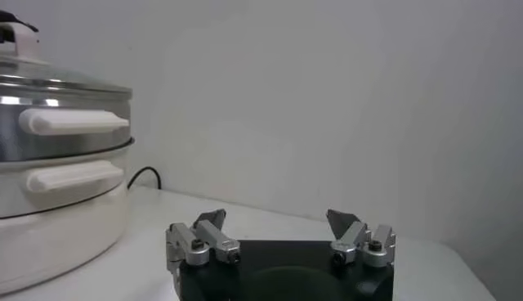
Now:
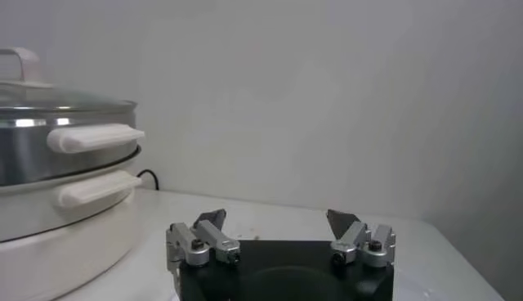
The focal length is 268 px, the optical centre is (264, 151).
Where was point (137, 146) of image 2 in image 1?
[130, 138]
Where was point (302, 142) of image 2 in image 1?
[309, 148]
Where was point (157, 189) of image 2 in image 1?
[159, 188]
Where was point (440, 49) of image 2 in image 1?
[467, 51]
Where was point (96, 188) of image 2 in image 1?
[70, 175]
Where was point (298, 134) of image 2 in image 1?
[305, 139]
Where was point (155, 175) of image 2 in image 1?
[158, 173]
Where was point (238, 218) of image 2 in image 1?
[234, 223]
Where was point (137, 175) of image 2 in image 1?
[137, 171]
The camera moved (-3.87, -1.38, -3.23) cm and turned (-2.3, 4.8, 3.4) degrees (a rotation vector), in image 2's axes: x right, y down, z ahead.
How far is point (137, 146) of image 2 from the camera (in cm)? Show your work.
Match in image 1: (130, 138)
Lens distortion: small
Without the rotation = (130, 138) rotated by (2.3, -4.8, -3.4) degrees = (99, 135)
Disparity in x = 99 - 137 = -38 px
Pixels from centre = 99 - 264 = -165 px
Depth = (focal length · move right - pixels from centre · move ahead) / disparity = (268 · (-3.87) - (-165) · (-3.23)) / (-38) = (-1037.16 - 532.95) / (-38) = -1570.11 / (-38) = 41.3 cm
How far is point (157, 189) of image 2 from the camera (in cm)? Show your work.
Match in image 1: (159, 188)
Lens distortion: small
Without the rotation = (159, 188) rotated by (2.3, -4.8, -3.4) degrees = (135, 185)
Disparity in x = 135 - 157 = -22 px
Pixels from centre = 135 - 264 = -129 px
Depth = (focal length · move right - pixels from centre · move ahead) / disparity = (268 · (-3.87) - (-129) · (-3.23)) / (-22) = (-1037.16 - 416.67) / (-22) = -1453.83 / (-22) = 66.1 cm
